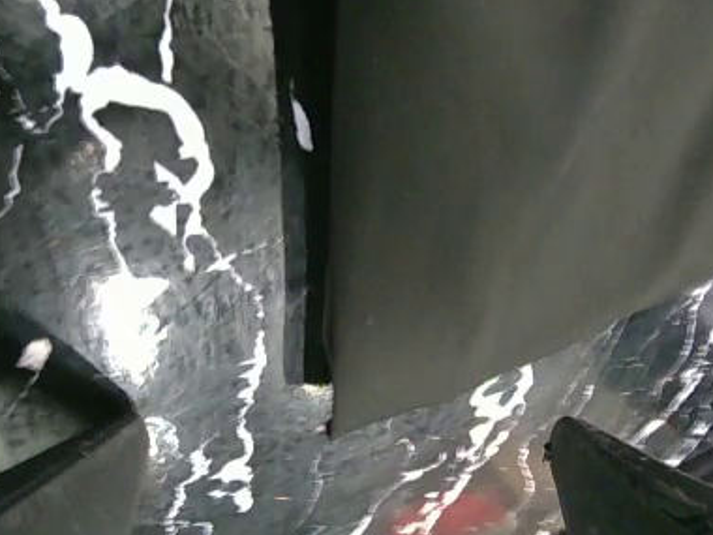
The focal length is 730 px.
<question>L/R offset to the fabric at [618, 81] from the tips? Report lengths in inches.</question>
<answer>About 2.0 in to the right.</answer>
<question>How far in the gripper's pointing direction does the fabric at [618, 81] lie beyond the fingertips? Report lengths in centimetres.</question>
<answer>Still 3.8 cm.</answer>
